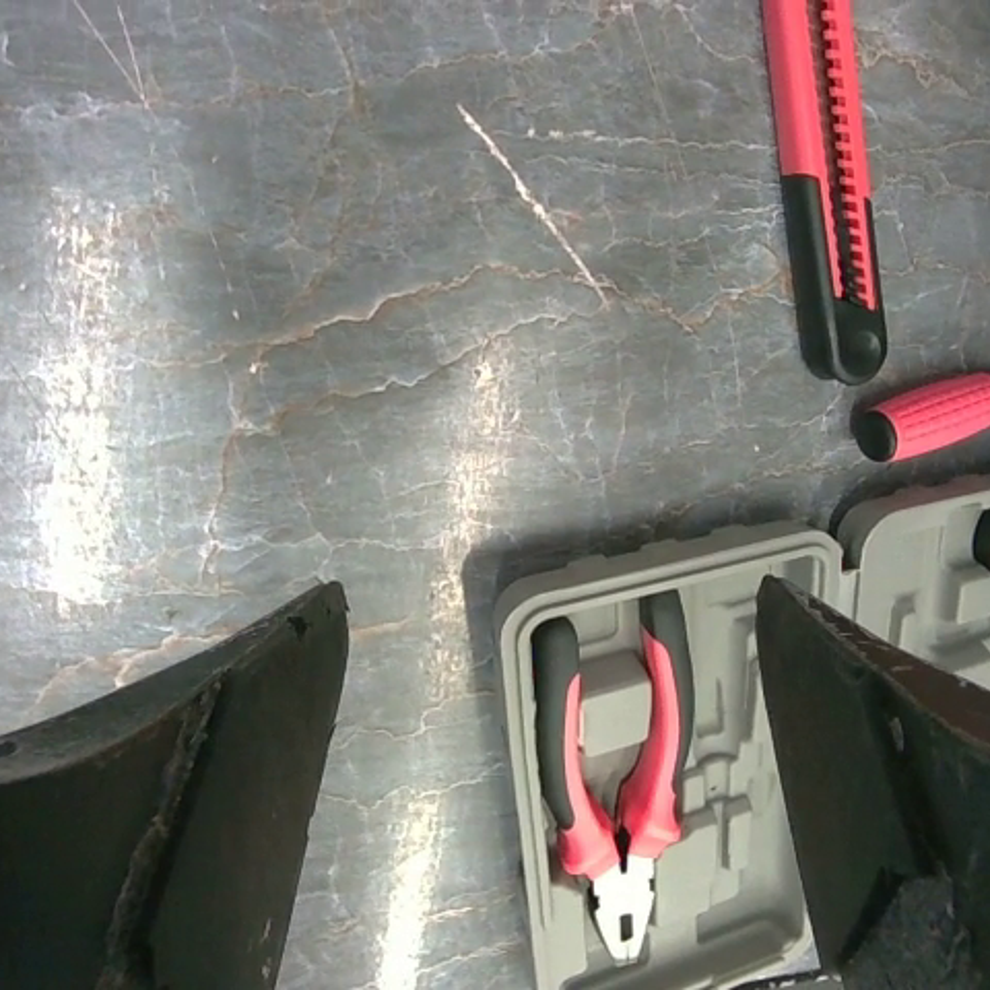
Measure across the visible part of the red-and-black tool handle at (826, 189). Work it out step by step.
True size ≈ 2.6 cm
Edges: (782, 195), (868, 185)
Size in the image = √((868 − 782)² + (195 − 185)²) = 87 px
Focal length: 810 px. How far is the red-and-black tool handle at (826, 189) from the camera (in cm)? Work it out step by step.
Depth = focal length × true size / size in the image = 810 × 2.6 / 87 = 24.2 cm
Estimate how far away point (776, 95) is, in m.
0.236
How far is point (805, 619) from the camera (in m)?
0.123
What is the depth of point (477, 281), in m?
0.227
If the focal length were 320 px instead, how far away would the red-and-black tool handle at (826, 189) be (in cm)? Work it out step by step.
Depth = focal length × true size / size in the image = 320 × 2.6 / 87 = 9.6 cm
